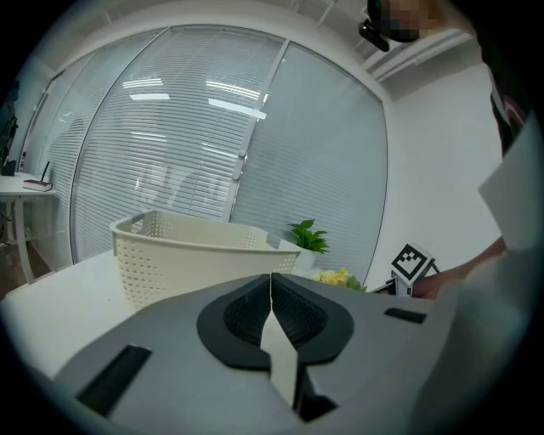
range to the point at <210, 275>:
17.8 centimetres
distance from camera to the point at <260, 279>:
9.7 centimetres
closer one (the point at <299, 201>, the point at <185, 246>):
the point at <185, 246>
